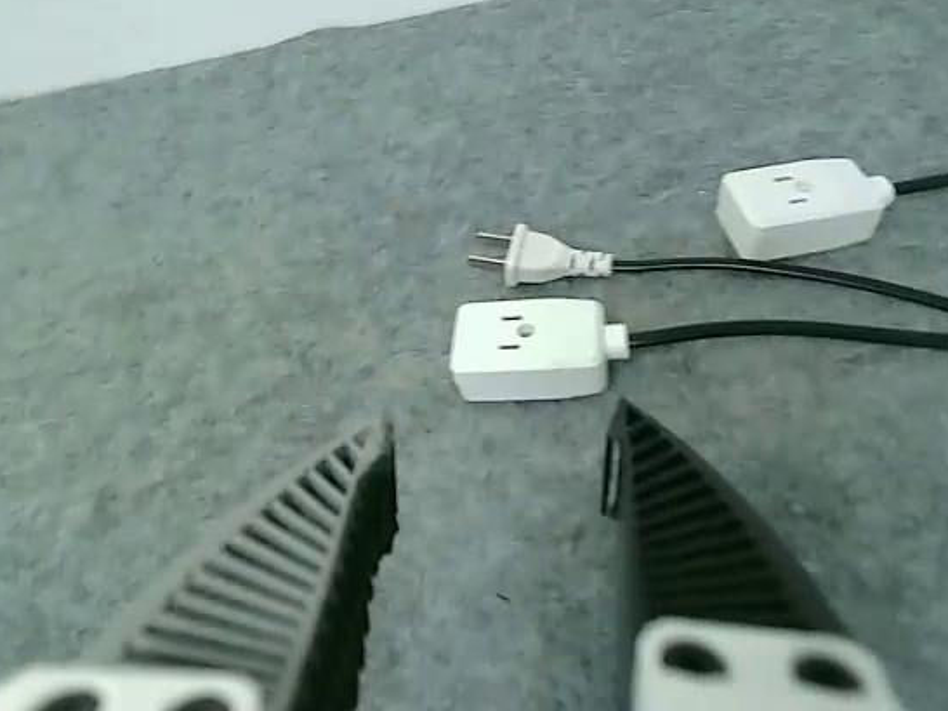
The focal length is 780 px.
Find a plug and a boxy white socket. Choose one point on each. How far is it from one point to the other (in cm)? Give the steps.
Plug: at (526, 251), depth ≈ 29.8 cm
Boxy white socket: at (526, 350), depth ≈ 25.5 cm
Gap across the image ≈ 3.5 cm
Depth gap = 29.8 - 25.5 = 4.3 cm
Distance = √(gap across the image² + depth gap²) = √(3.5² + 4.3²) = 5.5 cm
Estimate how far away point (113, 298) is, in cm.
34.0
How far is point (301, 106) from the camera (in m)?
0.41
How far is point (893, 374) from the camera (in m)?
0.24
